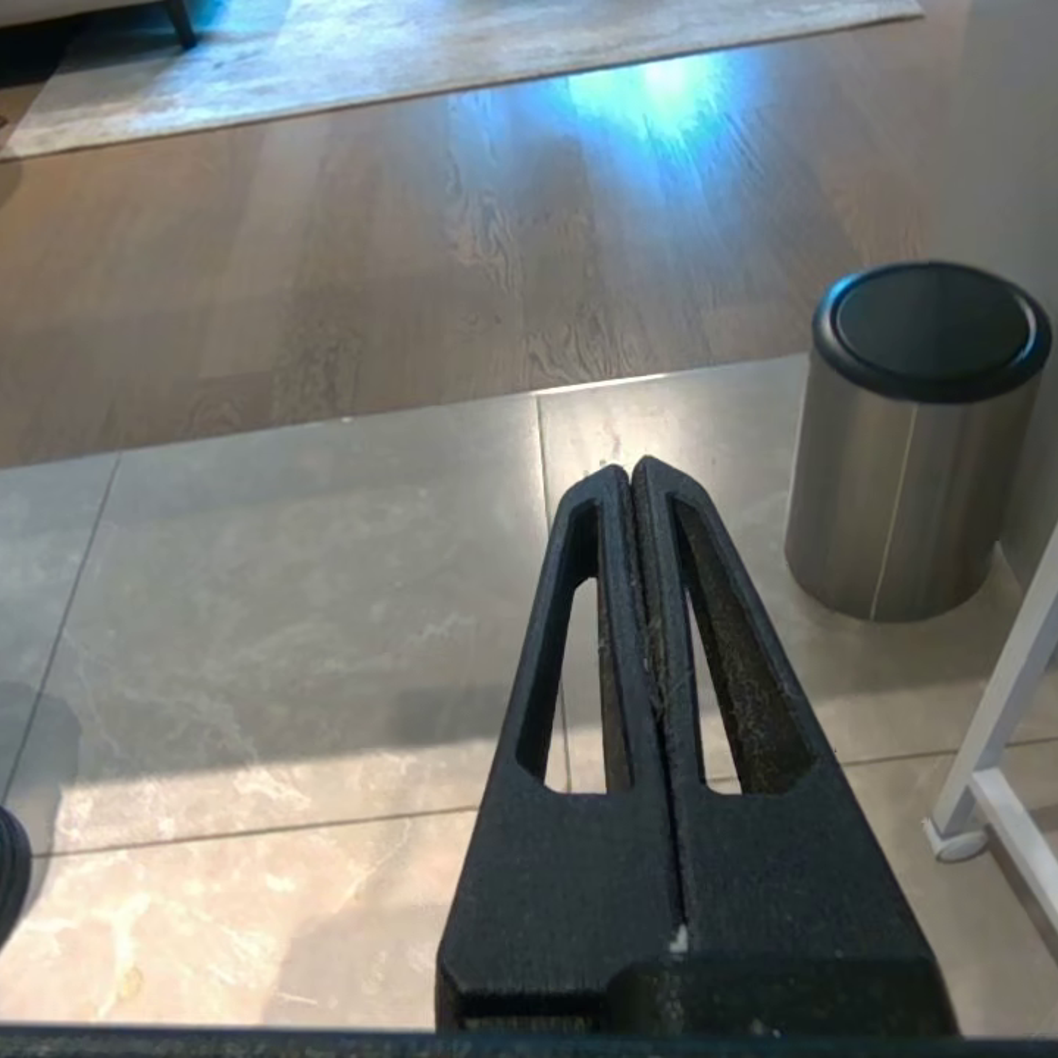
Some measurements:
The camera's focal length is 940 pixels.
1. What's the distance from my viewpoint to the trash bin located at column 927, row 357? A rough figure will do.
The distance between the lens and the trash bin located at column 927, row 357 is 0.80 metres.
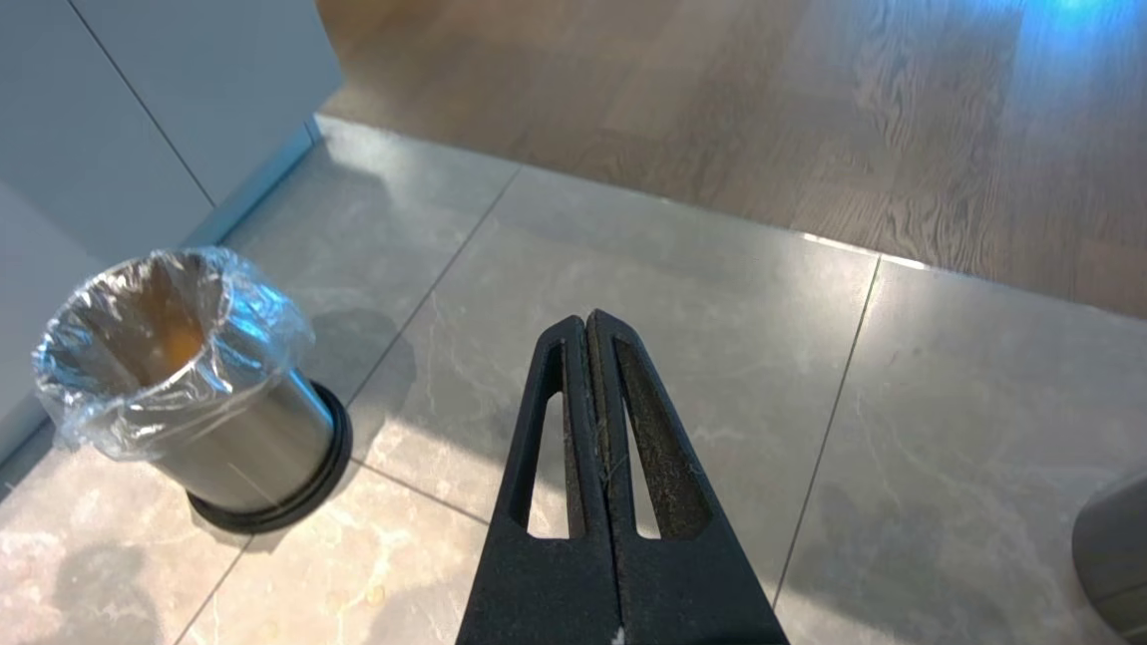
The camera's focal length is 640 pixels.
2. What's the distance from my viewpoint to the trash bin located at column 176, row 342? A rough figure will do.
The distance between the lens and the trash bin located at column 176, row 342 is 0.73 metres.
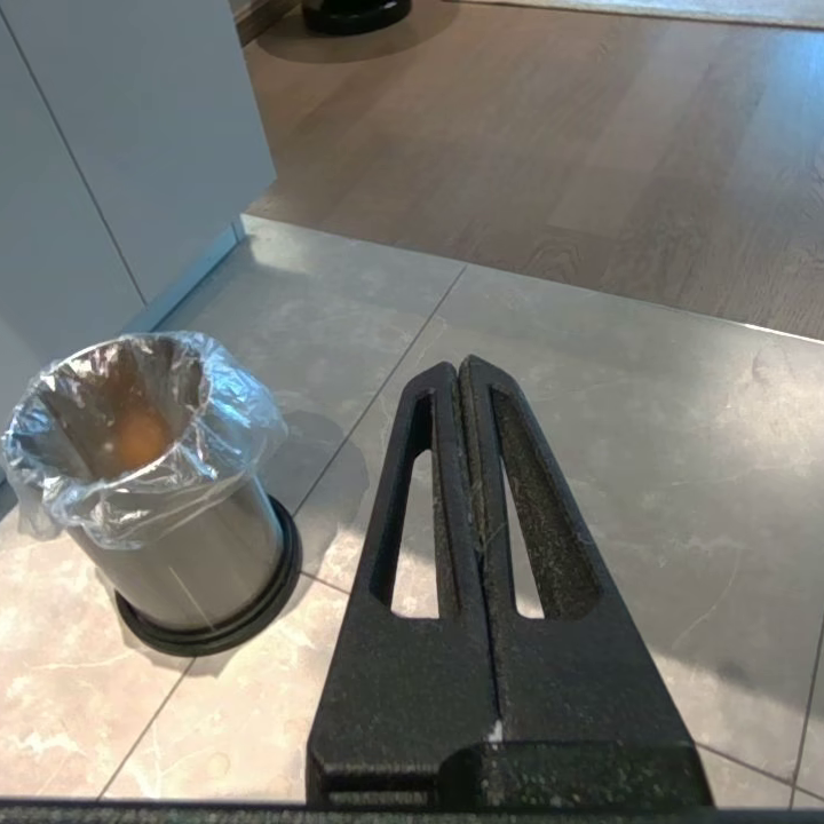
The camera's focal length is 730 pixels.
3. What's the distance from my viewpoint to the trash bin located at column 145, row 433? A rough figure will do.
The distance between the lens and the trash bin located at column 145, row 433 is 0.78 metres.
